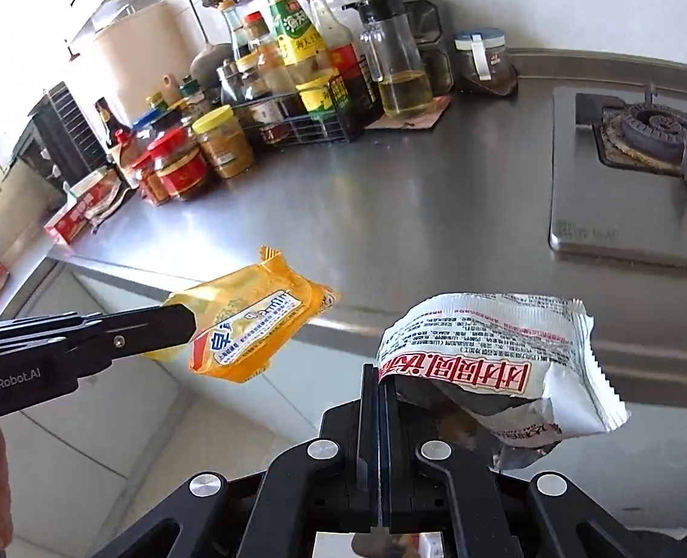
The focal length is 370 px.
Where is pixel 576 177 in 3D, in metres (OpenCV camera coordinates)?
(0.222, -0.100, 0.298)

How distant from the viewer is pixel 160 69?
2.183ft

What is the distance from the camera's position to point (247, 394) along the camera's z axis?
798 millimetres

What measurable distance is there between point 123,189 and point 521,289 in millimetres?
911

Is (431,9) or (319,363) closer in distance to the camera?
(319,363)

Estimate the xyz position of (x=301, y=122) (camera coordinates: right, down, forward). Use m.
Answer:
(-0.069, -0.244, 0.544)

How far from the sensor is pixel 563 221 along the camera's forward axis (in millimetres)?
263

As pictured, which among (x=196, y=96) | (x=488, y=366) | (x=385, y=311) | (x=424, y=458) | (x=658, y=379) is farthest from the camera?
(x=196, y=96)

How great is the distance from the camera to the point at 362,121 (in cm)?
54.7

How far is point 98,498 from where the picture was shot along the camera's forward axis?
3.173 feet

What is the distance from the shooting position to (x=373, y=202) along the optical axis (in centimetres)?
38.9

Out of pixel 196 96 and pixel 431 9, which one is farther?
pixel 196 96

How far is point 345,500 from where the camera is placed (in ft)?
0.22

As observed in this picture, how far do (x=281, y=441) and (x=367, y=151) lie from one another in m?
0.97

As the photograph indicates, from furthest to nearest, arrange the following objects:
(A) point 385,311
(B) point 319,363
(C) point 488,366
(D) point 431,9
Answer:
1. (D) point 431,9
2. (B) point 319,363
3. (A) point 385,311
4. (C) point 488,366

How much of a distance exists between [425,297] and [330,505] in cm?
21.9

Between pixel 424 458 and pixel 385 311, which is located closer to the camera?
pixel 424 458

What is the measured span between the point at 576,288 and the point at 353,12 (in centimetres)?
54.9

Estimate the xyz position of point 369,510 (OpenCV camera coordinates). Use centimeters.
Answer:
(0.4, 4.7, 6.5)

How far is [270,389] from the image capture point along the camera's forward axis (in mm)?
657

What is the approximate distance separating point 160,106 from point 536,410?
836mm

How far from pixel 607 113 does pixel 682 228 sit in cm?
24.7

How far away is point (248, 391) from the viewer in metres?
0.77
